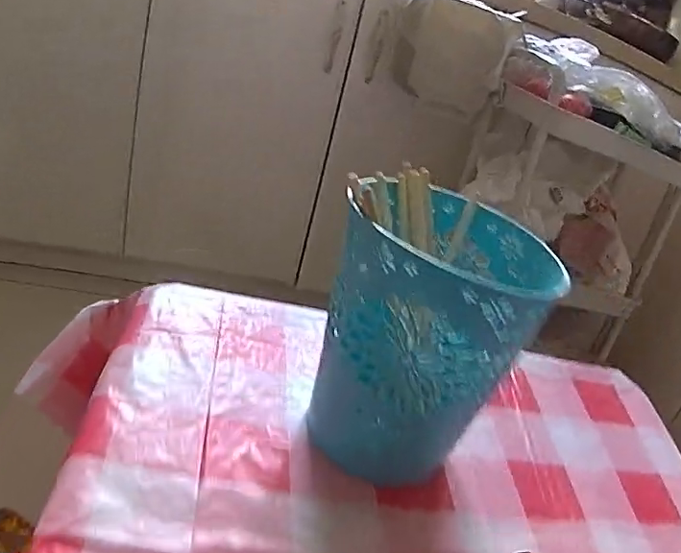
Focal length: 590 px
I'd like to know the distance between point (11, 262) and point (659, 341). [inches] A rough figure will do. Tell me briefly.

Approximately 56in.

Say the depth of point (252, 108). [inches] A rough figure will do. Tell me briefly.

42in from the camera.

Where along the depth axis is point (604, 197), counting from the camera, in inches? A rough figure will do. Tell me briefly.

43in from the camera.

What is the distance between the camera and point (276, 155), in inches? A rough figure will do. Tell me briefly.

Roughly 44in from the viewpoint.

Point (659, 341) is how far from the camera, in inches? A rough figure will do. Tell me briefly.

Its depth is about 44in.

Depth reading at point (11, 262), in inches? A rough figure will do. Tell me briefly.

About 46in.

